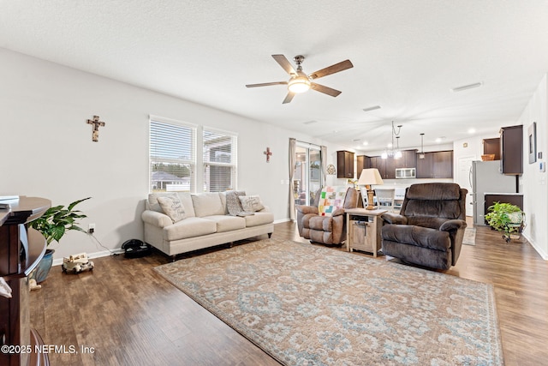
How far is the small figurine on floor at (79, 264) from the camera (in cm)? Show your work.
Endpoints: (61, 268), (93, 262)
Actual size ≈ 39.0 cm
Size in pixels = sqrt((93 - 61)^2 + (268 - 262)^2) = 33 px
Focal length ≈ 240 px
Depth = focal length * actual size / size in pixels = 240 * 39.0 / 33 = 283.6 cm
